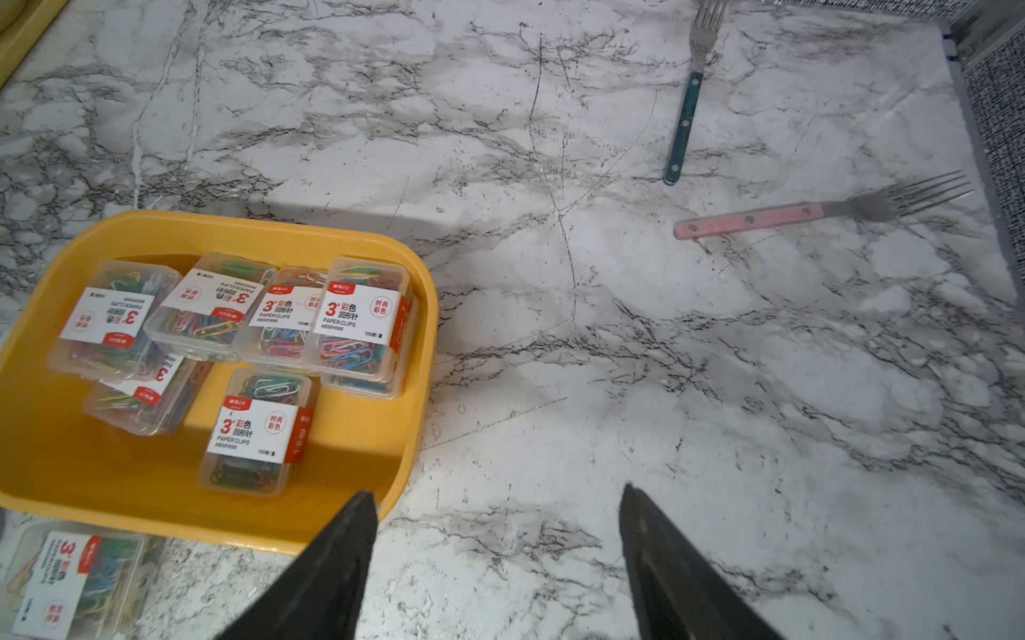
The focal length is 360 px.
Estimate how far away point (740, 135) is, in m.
0.330
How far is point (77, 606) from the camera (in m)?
0.202
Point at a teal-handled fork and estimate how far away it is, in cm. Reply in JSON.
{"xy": [699, 38], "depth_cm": 36.7}
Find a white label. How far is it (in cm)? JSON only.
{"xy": [108, 314], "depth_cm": 22.6}
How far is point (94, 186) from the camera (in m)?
0.324
